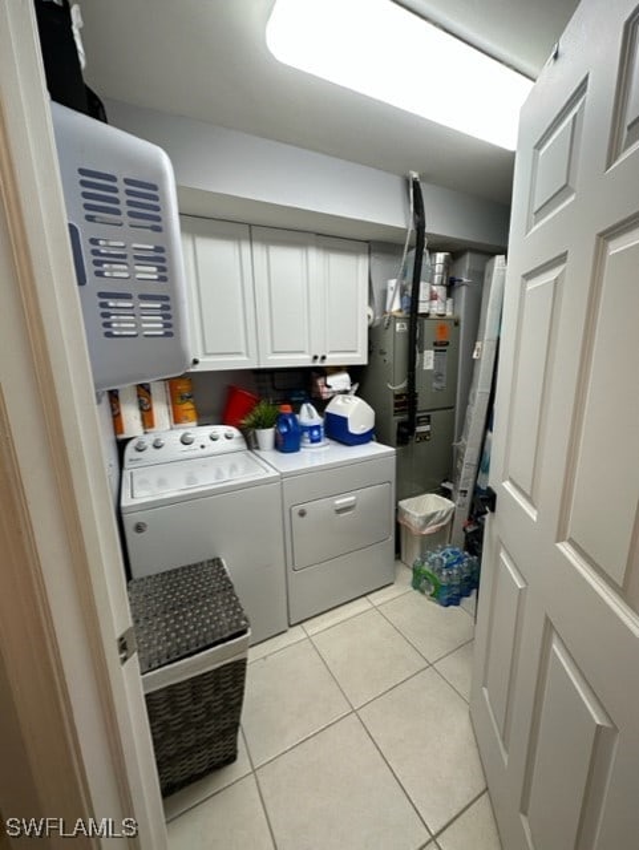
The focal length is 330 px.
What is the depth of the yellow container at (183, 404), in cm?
191.5
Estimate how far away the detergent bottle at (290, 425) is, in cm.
188.2
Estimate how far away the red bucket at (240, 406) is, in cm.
210.4
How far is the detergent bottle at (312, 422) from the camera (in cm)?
197.5
